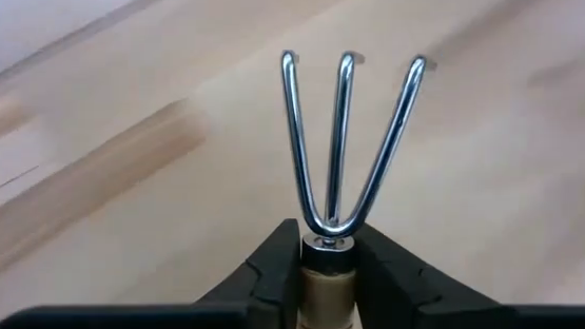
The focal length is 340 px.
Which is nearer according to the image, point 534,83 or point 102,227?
point 102,227

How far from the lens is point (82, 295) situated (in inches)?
5.49

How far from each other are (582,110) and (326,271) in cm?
19.8

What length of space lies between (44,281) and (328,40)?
0.17 m

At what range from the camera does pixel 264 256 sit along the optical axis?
0.253ft

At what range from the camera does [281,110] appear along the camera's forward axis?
0.549 feet

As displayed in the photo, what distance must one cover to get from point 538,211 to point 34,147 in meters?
0.24

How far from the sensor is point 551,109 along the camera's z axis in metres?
0.19

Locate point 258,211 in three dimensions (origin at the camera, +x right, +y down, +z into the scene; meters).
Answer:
(-0.015, 0.022, 0.156)

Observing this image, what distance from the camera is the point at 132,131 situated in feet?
0.51

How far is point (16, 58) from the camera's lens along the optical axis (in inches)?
6.09

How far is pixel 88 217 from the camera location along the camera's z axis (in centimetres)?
14.6

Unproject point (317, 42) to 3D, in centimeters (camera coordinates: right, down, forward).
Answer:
(1.3, -6.3, 17.7)

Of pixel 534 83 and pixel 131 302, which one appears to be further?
pixel 534 83

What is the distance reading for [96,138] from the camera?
0.15 m

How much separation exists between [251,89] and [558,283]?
0.601 ft

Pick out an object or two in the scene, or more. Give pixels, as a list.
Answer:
- wooden-handled fork (340,140)
